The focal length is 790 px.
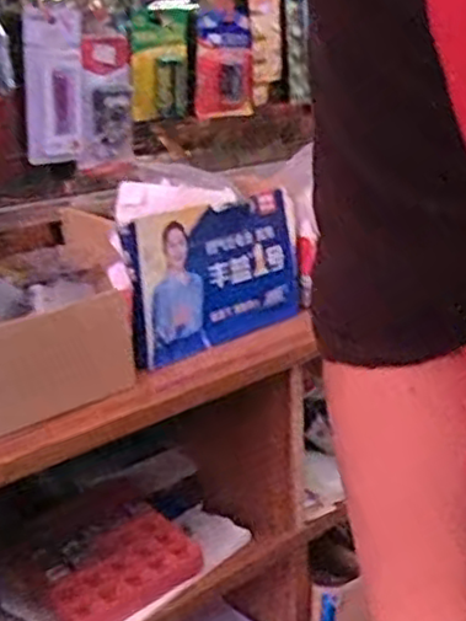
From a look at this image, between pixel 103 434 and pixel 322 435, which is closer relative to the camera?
pixel 103 434

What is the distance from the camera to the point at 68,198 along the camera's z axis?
2.559 feet

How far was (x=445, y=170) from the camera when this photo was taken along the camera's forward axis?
331 mm

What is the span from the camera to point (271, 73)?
938mm

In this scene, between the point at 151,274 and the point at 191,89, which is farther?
the point at 191,89

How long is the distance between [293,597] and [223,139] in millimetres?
532

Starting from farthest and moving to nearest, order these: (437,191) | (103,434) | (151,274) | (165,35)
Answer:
1. (165,35)
2. (151,274)
3. (103,434)
4. (437,191)

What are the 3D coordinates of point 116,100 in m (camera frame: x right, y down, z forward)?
(-0.116, -0.209, 0.771)

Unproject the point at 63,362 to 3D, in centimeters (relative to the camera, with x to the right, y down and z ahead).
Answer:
(-14.9, 4.4, 70.4)

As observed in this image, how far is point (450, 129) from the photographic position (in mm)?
325

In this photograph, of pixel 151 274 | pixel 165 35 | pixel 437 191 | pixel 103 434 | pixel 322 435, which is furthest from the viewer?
pixel 322 435

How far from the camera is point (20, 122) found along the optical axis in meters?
0.716

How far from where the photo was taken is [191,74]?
0.844 meters

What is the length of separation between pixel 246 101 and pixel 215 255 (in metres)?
0.236

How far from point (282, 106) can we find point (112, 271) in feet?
1.248

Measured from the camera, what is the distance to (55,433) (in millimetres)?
635

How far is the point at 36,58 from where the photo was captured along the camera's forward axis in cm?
71.1

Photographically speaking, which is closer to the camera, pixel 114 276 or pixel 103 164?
pixel 114 276

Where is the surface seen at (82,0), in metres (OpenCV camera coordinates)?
(-0.147, -0.304, 0.753)

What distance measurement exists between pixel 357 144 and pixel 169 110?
0.554 meters

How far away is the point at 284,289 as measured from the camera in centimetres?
86.4

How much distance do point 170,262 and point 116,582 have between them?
30.4 centimetres

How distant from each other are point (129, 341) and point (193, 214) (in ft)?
0.452
